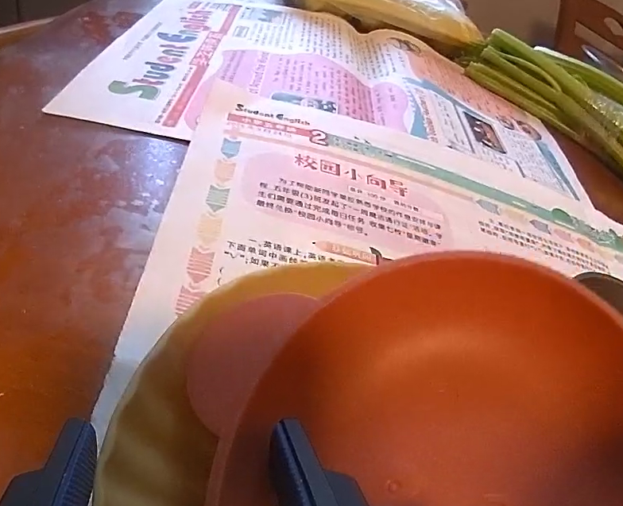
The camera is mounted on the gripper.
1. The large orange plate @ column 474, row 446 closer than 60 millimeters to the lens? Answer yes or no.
no
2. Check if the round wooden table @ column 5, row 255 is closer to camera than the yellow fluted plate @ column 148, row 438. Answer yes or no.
no
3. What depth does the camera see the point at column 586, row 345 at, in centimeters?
Estimated at 12.9 centimeters.
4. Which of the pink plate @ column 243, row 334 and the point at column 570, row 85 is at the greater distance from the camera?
That's the point at column 570, row 85.
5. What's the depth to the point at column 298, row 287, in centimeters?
About 14.6 centimeters.
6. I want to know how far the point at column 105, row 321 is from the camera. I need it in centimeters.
I'd estimate 15.4 centimeters.
